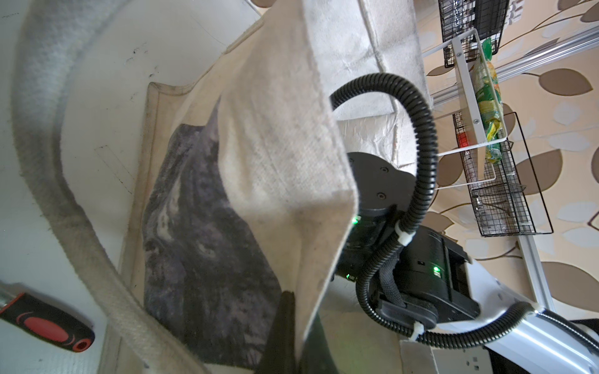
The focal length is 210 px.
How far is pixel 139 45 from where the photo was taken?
27.4 cm

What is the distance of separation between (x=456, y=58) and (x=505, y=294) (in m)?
0.376

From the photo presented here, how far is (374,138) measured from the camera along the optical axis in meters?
0.254

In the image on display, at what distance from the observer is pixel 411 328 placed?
0.179m

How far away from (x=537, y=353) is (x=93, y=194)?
49.0cm

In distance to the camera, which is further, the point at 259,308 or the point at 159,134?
the point at 159,134

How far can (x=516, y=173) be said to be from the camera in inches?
24.65

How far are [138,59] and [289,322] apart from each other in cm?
34.7

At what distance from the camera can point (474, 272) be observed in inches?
8.37

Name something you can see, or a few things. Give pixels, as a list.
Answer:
- screwdriver (45,323)

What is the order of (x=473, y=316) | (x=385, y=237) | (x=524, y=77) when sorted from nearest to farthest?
(x=385, y=237), (x=473, y=316), (x=524, y=77)

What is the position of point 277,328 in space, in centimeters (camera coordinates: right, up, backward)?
(-0.7, -4.6, -7.2)

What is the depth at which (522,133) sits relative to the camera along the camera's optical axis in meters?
0.648

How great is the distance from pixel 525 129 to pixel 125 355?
1039 millimetres

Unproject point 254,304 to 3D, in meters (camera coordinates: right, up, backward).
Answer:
(-0.029, -0.069, -0.132)

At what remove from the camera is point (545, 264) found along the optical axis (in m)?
0.576

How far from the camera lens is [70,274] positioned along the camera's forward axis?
0.627 feet

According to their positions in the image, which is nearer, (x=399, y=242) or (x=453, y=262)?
(x=399, y=242)
